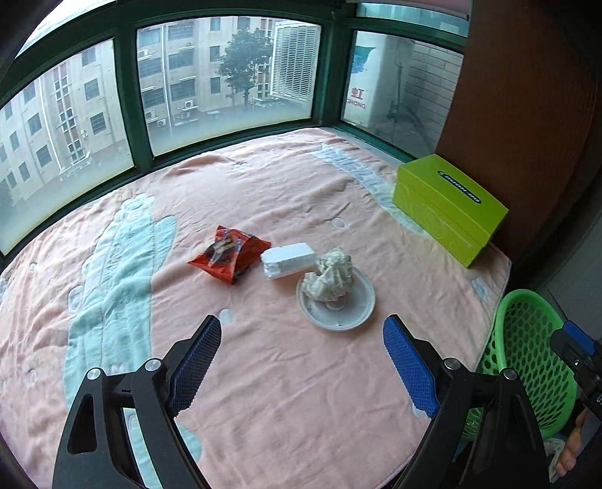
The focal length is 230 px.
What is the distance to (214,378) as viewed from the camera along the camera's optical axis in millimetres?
211

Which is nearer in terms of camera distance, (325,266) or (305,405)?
(305,405)

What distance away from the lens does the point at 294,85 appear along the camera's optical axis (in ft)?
2.012

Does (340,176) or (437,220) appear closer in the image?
(437,220)

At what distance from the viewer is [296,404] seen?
0.201 meters

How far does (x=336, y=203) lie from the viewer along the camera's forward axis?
0.422m

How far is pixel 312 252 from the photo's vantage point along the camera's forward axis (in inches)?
10.77

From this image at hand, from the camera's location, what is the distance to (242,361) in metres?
0.228

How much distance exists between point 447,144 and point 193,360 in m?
0.556

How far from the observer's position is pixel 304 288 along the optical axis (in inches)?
10.40

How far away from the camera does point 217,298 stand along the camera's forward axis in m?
0.278

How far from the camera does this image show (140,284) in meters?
0.273

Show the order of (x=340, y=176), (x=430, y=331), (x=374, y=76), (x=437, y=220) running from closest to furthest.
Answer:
(x=430, y=331), (x=437, y=220), (x=340, y=176), (x=374, y=76)

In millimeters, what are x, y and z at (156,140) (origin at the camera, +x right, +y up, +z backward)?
(-381, 307, -472)

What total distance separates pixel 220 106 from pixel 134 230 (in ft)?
1.404

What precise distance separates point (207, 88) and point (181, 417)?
2.279 feet

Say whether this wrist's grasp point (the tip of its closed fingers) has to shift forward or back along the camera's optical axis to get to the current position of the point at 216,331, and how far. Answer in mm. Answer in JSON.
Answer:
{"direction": "back", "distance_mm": 25}

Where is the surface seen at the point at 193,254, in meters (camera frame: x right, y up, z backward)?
(-0.157, 0.003, -0.318)

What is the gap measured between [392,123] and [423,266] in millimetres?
921

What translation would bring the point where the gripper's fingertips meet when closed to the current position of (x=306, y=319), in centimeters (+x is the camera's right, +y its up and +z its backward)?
(0.8, -4.1, -13.7)

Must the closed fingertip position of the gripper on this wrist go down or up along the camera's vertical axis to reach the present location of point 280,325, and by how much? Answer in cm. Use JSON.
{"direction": "down", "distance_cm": 4.6}

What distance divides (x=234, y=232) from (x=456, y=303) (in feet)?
1.122

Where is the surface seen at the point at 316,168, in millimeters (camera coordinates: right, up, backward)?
(38, 203, -508)

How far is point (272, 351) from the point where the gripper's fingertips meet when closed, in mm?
133

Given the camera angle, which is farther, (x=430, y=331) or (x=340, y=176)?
(x=340, y=176)

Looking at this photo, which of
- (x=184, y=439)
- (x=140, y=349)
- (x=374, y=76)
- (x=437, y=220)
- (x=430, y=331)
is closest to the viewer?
(x=184, y=439)

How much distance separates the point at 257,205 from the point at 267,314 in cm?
21.1
